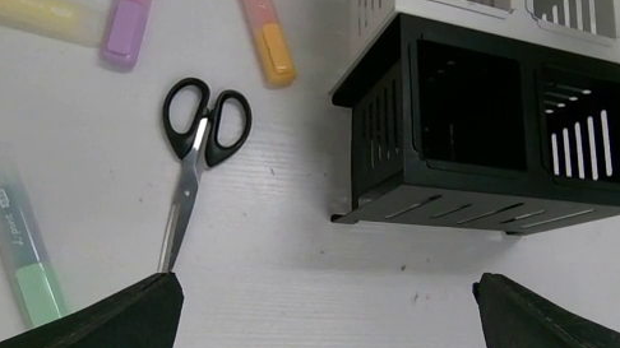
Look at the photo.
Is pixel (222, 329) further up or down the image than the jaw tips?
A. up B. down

B. down

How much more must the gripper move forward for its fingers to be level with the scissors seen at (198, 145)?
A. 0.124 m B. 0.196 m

B. 0.196 m

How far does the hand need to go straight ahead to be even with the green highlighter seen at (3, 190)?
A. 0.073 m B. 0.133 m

B. 0.133 m

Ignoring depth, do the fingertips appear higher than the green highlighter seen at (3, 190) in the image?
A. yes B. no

B. no

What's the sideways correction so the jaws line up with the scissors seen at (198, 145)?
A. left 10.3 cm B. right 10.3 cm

A. left 10.3 cm

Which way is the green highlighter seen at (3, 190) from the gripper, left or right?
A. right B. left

B. left

